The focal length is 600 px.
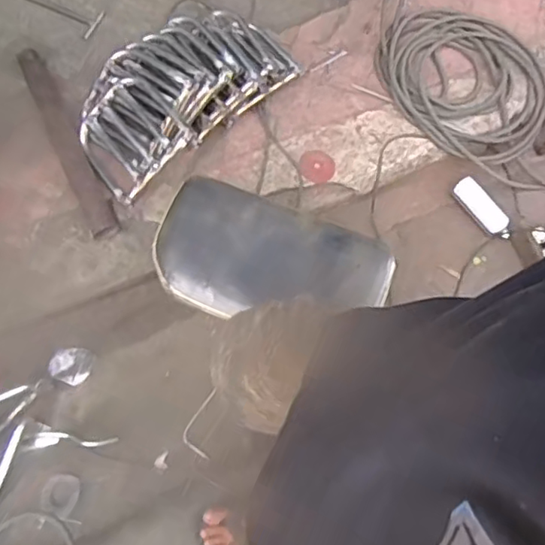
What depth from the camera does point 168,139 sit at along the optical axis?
1276 millimetres

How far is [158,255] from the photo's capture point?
1.131 m

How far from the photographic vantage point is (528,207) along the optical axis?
1556 mm

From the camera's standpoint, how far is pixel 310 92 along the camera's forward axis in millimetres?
1474

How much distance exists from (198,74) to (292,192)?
34.1 cm

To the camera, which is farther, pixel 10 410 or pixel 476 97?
pixel 476 97

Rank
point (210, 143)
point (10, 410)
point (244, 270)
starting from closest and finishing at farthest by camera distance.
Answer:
point (244, 270), point (10, 410), point (210, 143)

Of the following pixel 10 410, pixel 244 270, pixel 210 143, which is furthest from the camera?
pixel 210 143

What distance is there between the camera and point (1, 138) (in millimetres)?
1333

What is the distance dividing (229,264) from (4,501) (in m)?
0.653

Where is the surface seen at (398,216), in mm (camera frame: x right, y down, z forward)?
(325, -146, 1549)

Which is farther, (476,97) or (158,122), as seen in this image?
(476,97)

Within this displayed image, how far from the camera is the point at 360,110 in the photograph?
1.477 m

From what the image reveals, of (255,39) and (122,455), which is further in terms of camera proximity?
(255,39)

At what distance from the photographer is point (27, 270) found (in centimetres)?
127.1

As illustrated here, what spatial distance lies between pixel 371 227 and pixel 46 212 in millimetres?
783

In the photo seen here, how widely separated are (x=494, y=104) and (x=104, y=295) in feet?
3.459

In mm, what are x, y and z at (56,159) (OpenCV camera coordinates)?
(-486, -253, 1321)

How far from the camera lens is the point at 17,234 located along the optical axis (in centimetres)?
126.7

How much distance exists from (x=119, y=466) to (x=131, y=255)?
1.442ft

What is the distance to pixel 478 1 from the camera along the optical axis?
1.696 metres

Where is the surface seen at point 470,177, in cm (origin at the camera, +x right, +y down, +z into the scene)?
(50.0, -24.0, 151.5)

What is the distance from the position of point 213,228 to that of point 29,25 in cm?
77.6
